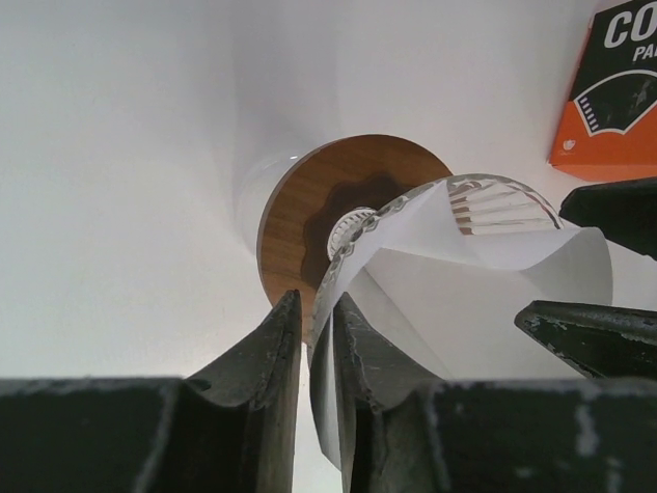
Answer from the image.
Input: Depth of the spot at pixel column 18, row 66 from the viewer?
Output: 26.2cm
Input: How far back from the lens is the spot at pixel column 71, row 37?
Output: 26.8cm
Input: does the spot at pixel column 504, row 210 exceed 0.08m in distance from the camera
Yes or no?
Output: Yes
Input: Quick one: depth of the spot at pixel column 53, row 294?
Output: 28.9cm
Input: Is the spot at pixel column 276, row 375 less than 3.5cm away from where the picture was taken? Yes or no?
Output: No
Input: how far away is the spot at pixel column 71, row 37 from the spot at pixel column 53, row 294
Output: 16.2cm
